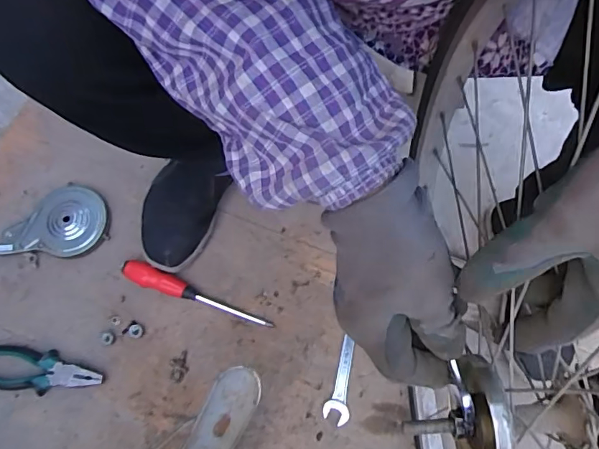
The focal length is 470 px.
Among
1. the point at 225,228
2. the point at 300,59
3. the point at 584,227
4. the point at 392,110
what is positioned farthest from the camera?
the point at 225,228

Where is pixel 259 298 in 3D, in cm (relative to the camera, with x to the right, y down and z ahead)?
(-5.6, 10.6, 67.9)

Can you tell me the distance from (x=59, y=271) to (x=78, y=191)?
0.408 feet

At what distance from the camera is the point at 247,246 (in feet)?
2.300

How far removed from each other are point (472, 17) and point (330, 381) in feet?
1.560

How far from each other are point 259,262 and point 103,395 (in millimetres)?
275

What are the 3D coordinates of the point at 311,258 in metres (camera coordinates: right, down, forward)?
(0.018, 0.050, 0.693)

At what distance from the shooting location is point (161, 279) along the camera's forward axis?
661 mm

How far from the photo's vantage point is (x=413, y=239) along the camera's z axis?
0.262 metres

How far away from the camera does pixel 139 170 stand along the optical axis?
0.754 meters

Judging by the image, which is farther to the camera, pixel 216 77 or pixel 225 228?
pixel 225 228

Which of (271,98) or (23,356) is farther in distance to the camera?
(23,356)

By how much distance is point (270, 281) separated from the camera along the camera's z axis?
0.686 m

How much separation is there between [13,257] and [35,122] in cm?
23.0

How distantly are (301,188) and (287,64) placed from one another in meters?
0.065

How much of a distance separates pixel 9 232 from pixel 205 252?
0.952ft

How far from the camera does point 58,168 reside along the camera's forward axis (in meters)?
0.748

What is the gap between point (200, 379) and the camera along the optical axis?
0.649 meters

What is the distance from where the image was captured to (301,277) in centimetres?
68.4

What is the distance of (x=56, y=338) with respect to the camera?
66.5 centimetres

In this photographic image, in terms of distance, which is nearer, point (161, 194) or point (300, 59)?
point (300, 59)

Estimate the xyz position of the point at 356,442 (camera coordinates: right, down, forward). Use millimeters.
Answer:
(75, 285, 616)

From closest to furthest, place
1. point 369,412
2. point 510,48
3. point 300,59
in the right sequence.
point 300,59, point 510,48, point 369,412
